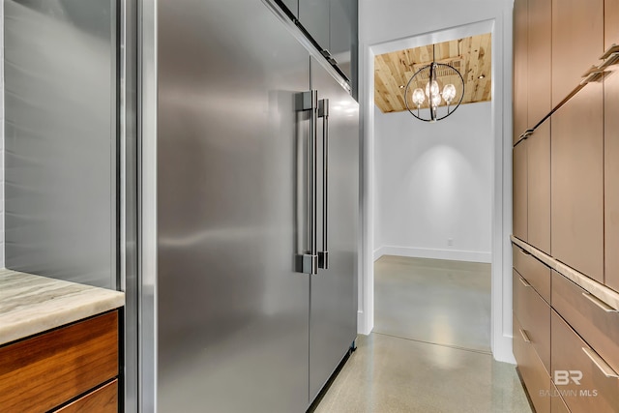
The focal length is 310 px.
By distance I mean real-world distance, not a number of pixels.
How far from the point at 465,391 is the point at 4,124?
245 centimetres

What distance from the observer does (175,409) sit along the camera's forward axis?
81cm

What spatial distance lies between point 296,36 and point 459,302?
3.20 meters

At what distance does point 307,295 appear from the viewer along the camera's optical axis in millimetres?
1505

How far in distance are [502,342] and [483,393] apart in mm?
510

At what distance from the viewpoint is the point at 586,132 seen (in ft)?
3.24

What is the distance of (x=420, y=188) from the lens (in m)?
6.02

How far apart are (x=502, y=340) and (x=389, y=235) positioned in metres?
4.08

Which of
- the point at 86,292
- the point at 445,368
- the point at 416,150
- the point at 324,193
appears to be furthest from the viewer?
the point at 416,150

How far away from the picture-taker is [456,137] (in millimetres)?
5758

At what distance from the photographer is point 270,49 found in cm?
120

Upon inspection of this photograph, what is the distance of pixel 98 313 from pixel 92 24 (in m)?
0.69

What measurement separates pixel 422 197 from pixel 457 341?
3.86 metres

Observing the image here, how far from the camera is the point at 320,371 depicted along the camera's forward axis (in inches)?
66.4

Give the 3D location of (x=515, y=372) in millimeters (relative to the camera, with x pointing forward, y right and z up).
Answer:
(2049, 1351, -1088)

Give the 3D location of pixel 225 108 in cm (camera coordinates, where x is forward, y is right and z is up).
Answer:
(96, -26, 30)

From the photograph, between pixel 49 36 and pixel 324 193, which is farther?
pixel 324 193

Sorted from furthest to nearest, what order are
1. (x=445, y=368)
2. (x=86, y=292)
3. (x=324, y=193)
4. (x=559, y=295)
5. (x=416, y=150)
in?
(x=416, y=150), (x=445, y=368), (x=324, y=193), (x=559, y=295), (x=86, y=292)

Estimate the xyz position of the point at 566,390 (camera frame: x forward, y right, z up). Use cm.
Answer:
(115, 94, -67)

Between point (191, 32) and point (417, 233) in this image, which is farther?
point (417, 233)

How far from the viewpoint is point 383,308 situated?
328 cm

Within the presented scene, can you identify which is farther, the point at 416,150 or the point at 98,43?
the point at 416,150

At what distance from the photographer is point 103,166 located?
0.76 meters
